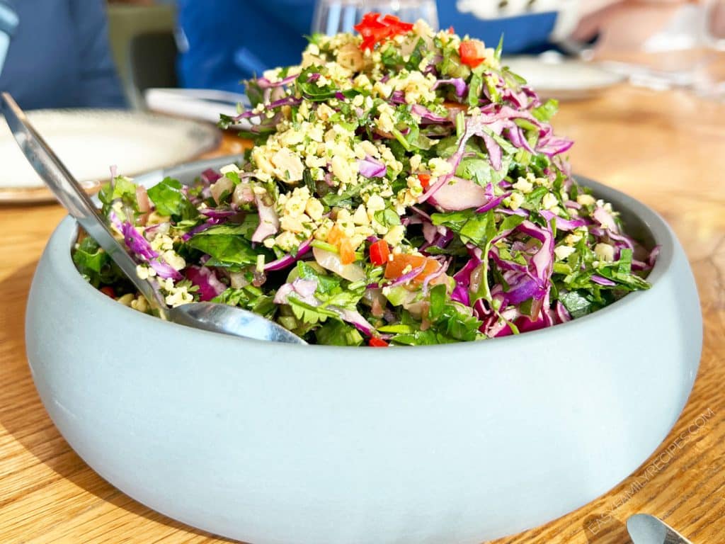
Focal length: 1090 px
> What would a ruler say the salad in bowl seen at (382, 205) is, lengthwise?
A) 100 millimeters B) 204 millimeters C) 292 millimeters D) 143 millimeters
B)
